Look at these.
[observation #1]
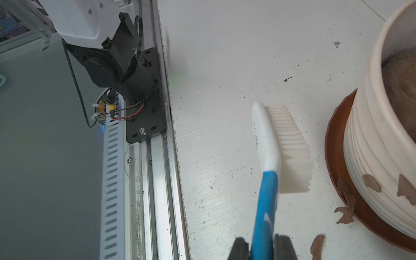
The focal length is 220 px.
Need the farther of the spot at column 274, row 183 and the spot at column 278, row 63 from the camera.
the spot at column 278, row 63
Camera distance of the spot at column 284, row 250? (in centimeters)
about 7.4 centimetres
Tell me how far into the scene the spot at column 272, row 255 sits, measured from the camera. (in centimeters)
about 7.8 centimetres
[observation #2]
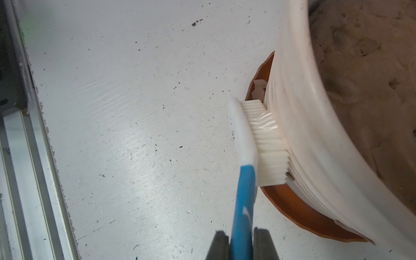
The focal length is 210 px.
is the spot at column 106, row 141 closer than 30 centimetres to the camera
yes
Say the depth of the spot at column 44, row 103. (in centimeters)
about 26.8 centimetres
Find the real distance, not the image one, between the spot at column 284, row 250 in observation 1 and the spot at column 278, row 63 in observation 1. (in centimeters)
about 34.1 centimetres
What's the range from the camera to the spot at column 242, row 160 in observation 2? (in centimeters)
about 10.5 centimetres
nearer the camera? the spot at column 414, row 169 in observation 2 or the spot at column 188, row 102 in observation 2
the spot at column 414, row 169 in observation 2
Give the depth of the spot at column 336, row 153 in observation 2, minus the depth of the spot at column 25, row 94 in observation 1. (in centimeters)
-46.5 centimetres
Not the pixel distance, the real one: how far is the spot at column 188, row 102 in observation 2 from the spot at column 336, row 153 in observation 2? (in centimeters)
about 19.9 centimetres
